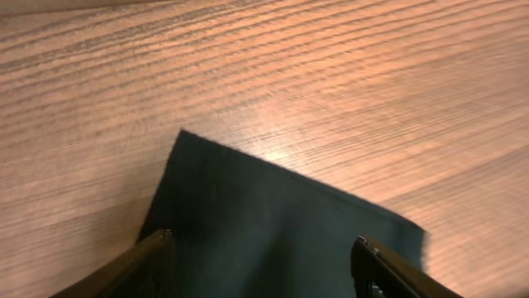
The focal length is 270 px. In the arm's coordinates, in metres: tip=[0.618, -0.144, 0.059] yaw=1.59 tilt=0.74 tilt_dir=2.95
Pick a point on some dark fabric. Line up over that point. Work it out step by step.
Dark fabric: at (265, 226)
Where the gripper would land: (243, 236)
Error right in the picture ≈ 0.013 m
Error up in the picture ≈ 0.005 m
Picture right, in the arm's axes = (cos(yaw), sin(yaw)) = (cos(1.59), sin(1.59)) = (-0.019, 1.000)
Picture up, in the arm's axes = (-sin(yaw), cos(yaw)) = (-1.000, -0.019)
Move = error right × picture right + error up × picture up = 0.013 × (-0.019, 1.000) + 0.005 × (-1.000, -0.019) = (-0.005, 0.013) m
New position = tip + move = (0.618, -0.144) + (-0.005, 0.013) = (0.613, -0.131) m
Distance to move = √((-0.005)² + 0.013²) = 0.014 m
Lined up before moving (within 0.02 m)? 0.014 < 0.02, so yes
